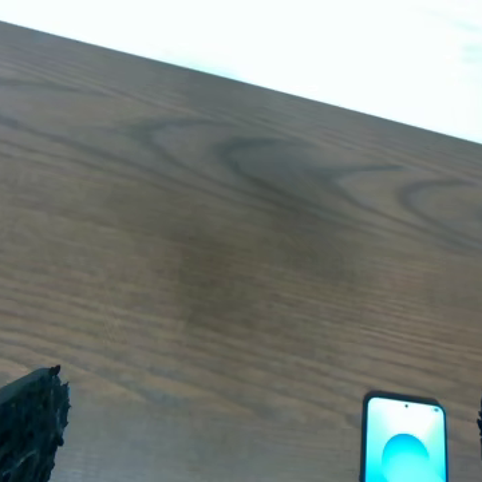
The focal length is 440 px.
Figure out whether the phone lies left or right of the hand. right
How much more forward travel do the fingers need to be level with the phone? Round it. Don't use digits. nineteen centimetres
